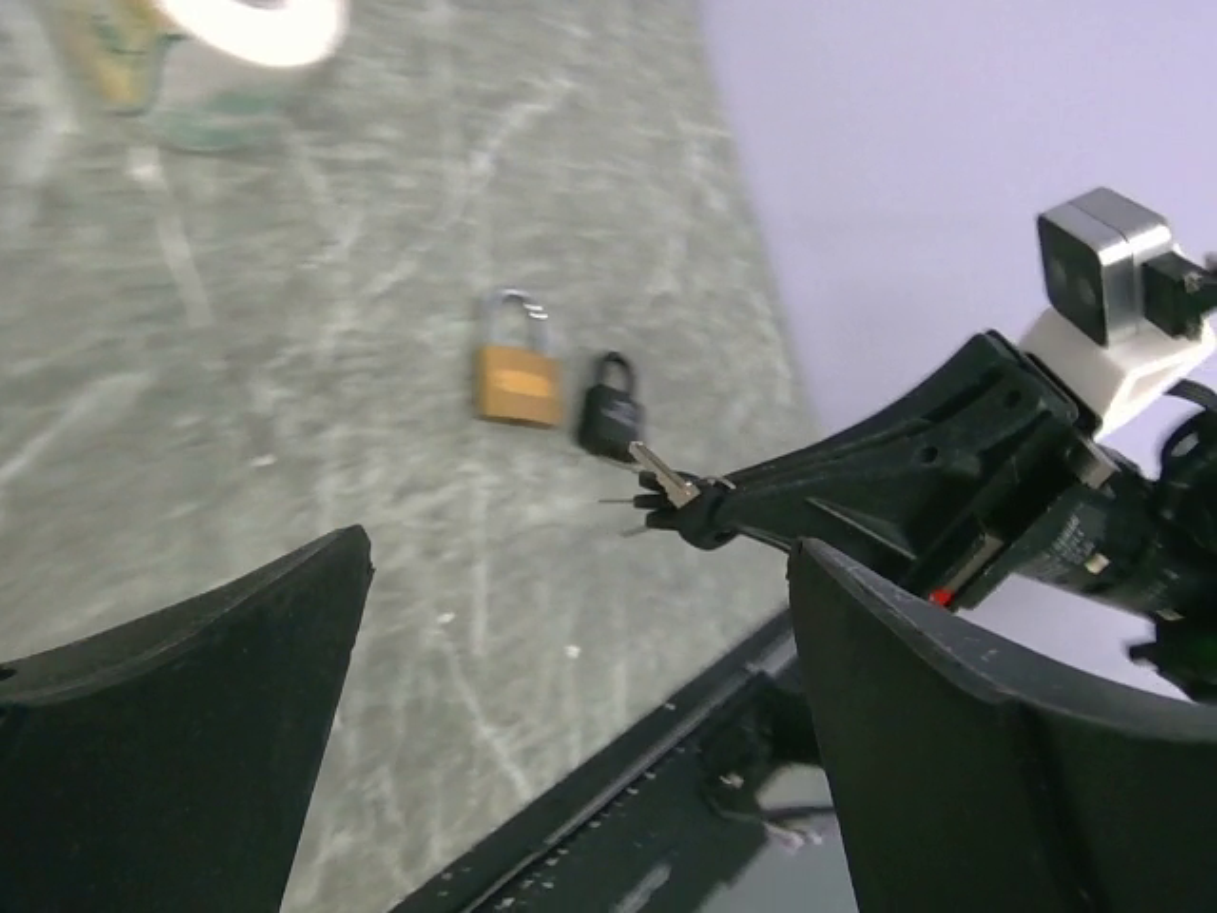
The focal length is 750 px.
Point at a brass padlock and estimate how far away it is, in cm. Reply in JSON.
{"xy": [518, 381], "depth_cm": 51.7}
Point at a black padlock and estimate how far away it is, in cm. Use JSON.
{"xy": [611, 423], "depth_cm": 56.0}
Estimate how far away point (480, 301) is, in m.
0.53
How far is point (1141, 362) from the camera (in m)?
0.24
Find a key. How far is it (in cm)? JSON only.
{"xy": [677, 489], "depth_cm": 28.4}
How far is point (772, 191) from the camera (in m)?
0.85
